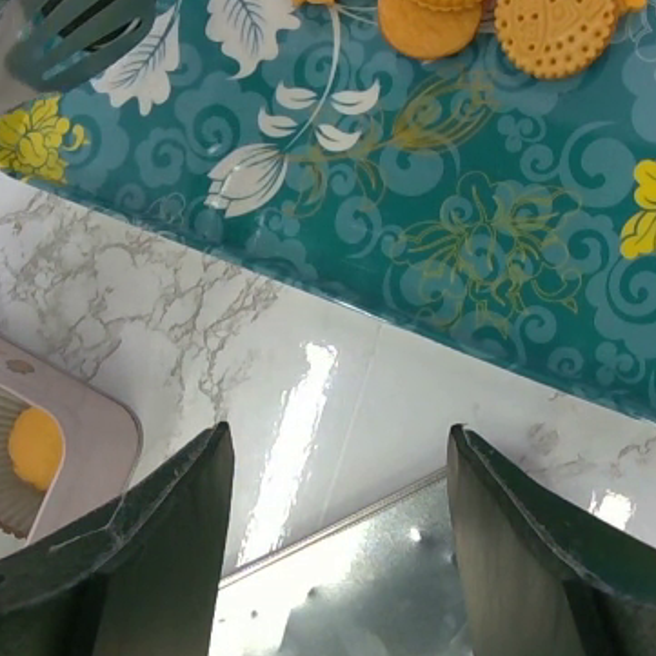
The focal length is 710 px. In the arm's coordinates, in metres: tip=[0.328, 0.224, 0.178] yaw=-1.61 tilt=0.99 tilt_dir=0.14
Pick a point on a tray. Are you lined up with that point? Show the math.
Tray: pixel (464, 200)
Going straight down, the gripper lands at: (439, 434)
Offset right in the picture: about 0.013 m
Offset up in the picture: about 0.100 m
Picture right, in the arm's axes = (cos(yaw), sin(yaw)) = (cos(-1.61), sin(-1.61)) = (-0.039, -0.999)
Picture up, in the arm's axes = (-sin(yaw), cos(yaw)) = (0.999, -0.039)
Move = offset right * picture right + offset up * picture up = 0.013 * (-0.039, -0.999) + 0.100 * (0.999, -0.039) = (0.099, -0.017) m
Goal = tip + move = (0.328, 0.224) + (0.099, -0.017) = (0.427, 0.207) m
Distance to move = sqrt(0.099^2 + (-0.017)^2) = 0.100 m
Lined up (within 0.02 m)? 0.100 >= 0.02, so no
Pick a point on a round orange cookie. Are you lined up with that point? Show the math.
Round orange cookie: pixel (424, 33)
Going straight down, the gripper lands at: (439, 434)
Offset right in the picture: about 0.001 m
Offset up in the picture: about 0.165 m
Picture right, in the arm's axes = (cos(yaw), sin(yaw)) = (cos(-1.61), sin(-1.61)) = (-0.039, -0.999)
Picture up, in the arm's axes = (-sin(yaw), cos(yaw)) = (0.999, -0.039)
Move = offset right * picture right + offset up * picture up = 0.001 * (-0.039, -0.999) + 0.165 * (0.999, -0.039) = (0.165, -0.007) m
Goal = tip + move = (0.328, 0.224) + (0.165, -0.007) = (0.493, 0.217) m
Distance to move = sqrt(0.165^2 + (-0.007)^2) = 0.165 m
Lined up (within 0.02 m)? 0.165 >= 0.02, so no
